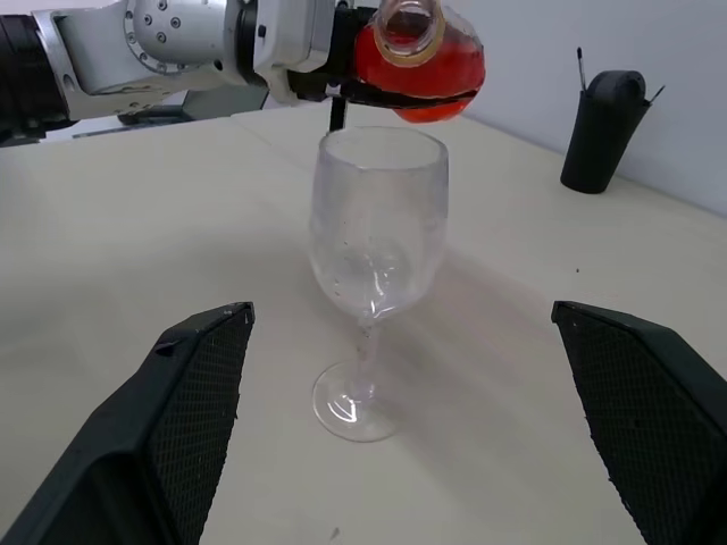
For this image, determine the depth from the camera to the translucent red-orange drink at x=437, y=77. Approx. 242 millimeters
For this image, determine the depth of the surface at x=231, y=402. Approx. 89 millimeters
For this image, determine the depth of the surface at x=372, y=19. Approx. 236 millimeters
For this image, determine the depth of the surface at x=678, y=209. Approx. 578 millimeters
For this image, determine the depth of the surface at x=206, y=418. Approx. 76 millimeters
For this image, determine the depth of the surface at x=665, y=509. Approx. 68 millimeters
